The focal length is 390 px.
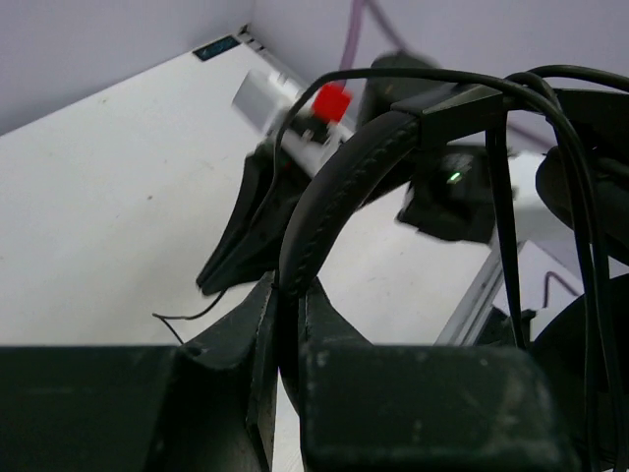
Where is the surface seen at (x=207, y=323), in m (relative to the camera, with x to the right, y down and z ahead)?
(-0.140, 0.117, 0.543)

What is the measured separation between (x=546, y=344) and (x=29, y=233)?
24.11 inches

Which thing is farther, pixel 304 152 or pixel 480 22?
pixel 480 22

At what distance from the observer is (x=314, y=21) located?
0.744 m

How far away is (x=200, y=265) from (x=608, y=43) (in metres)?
0.638

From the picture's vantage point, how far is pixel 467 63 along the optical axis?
24.61 inches

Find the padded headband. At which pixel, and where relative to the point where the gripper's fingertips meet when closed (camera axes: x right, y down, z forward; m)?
(334,192), offset (0.013, -0.030, -0.037)

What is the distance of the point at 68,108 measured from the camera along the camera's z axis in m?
0.640

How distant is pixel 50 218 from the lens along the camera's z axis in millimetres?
548

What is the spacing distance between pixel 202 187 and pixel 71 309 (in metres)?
0.265

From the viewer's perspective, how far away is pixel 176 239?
1.927 ft

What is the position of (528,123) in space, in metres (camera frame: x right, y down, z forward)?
(0.363, -0.191, 0.628)

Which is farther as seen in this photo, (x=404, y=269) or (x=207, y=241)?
(x=404, y=269)

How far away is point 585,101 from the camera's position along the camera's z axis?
126 mm

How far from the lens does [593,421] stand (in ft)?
0.491

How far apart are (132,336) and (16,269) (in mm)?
177

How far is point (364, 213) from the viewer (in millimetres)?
710

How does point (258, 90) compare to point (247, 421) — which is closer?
point (247, 421)
